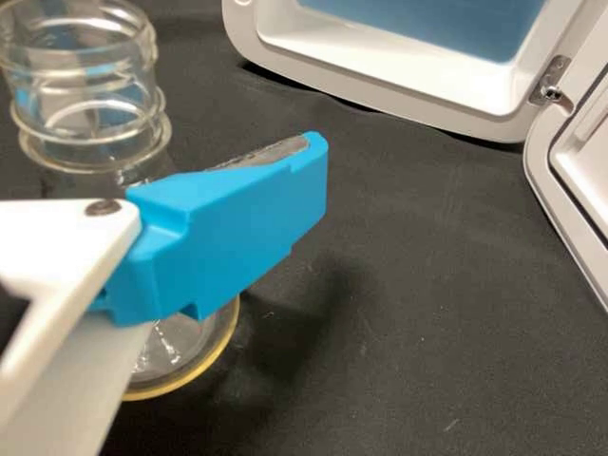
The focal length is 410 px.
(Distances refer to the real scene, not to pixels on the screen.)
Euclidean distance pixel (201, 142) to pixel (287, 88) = 0.100 meters
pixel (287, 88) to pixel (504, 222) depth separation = 0.075 meters
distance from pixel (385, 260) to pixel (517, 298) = 0.074 meters
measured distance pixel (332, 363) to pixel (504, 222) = 0.155 meters
